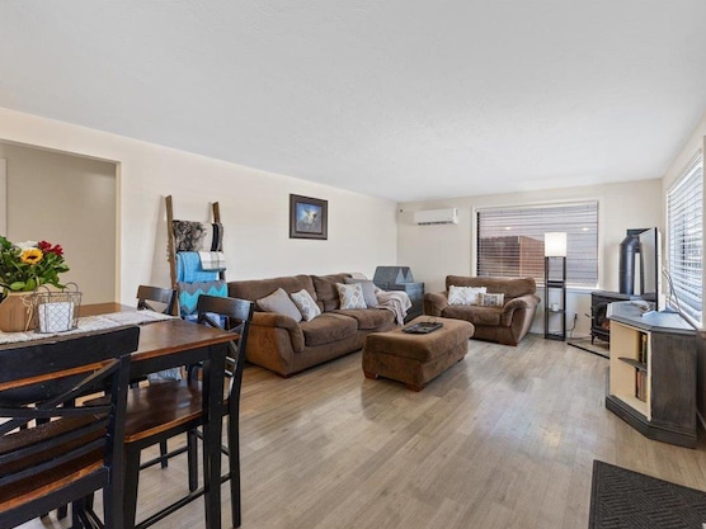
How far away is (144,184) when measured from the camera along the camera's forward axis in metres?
3.47

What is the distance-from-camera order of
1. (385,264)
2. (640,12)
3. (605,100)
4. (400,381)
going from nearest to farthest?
1. (640,12)
2. (605,100)
3. (400,381)
4. (385,264)

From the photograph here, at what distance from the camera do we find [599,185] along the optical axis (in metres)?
4.87

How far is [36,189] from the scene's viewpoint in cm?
402

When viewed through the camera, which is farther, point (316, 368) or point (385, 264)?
point (385, 264)

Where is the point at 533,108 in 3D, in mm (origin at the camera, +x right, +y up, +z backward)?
(1306, 1124, -2490)

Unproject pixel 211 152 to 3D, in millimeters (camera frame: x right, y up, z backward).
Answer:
(-1485, 1176, -3770)

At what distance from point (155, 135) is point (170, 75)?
126cm

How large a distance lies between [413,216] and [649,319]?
4.50 meters

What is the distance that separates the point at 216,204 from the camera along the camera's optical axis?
3.93m

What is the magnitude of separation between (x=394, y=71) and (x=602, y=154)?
9.02 feet

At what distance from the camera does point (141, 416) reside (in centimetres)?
137

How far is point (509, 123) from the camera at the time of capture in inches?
110

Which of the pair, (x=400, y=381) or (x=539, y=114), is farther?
(x=400, y=381)

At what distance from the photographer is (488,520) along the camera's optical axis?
159 centimetres

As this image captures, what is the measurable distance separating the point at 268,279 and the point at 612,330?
3.61 meters

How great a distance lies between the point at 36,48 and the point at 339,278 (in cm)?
393

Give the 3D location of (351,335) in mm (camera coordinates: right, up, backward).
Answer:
(-16, -837, -4133)

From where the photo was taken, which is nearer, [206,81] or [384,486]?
[384,486]

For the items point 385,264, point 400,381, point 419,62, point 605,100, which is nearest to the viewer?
point 419,62

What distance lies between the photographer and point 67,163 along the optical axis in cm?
424

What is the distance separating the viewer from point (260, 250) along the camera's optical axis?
14.9 ft

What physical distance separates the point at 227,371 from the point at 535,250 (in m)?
5.22
